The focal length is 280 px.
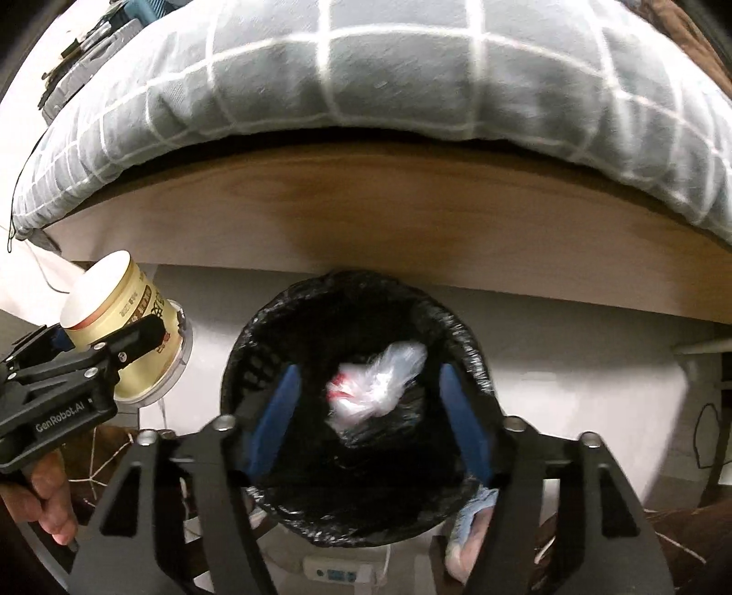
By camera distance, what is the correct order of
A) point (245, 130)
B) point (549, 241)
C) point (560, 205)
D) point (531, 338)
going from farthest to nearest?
point (531, 338), point (549, 241), point (560, 205), point (245, 130)

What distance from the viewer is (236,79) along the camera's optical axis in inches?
2.87

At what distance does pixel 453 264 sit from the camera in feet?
0.76

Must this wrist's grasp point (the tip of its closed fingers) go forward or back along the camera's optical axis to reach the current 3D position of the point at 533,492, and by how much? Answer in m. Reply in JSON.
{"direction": "back", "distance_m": 0.082}

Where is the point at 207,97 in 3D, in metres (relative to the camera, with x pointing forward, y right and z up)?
(0.078, -0.068, 0.082)

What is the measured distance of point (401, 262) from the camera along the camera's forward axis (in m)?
0.24

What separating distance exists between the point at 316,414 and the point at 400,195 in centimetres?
33.3

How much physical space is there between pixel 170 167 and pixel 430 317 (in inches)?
10.14

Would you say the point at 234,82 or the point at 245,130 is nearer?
the point at 234,82

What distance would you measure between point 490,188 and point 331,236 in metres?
0.13

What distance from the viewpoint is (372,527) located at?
0.685 feet

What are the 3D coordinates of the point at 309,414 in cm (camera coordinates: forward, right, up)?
(37.9, -9.1, -16.9)

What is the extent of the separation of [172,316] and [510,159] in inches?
8.48

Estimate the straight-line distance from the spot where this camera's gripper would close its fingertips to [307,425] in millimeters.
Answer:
303

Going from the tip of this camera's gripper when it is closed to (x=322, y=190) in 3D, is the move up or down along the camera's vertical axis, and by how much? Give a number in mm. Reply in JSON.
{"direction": "up", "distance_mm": 102}

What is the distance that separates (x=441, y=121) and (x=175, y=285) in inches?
30.92

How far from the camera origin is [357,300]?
28.6 cm

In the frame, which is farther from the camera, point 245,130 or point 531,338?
point 531,338

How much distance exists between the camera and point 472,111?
0.07 m

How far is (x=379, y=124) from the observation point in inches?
3.63

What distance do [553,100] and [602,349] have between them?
0.62 meters

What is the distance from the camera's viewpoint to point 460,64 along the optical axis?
6.0cm

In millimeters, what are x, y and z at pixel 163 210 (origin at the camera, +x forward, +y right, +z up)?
(195, -190, 79)

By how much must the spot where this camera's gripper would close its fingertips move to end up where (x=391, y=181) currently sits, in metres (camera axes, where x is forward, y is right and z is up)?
(0.015, 0.009, 0.100)

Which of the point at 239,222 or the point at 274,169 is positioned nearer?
the point at 274,169

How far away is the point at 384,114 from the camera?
0.08 m

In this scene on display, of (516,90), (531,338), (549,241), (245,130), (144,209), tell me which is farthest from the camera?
(531,338)
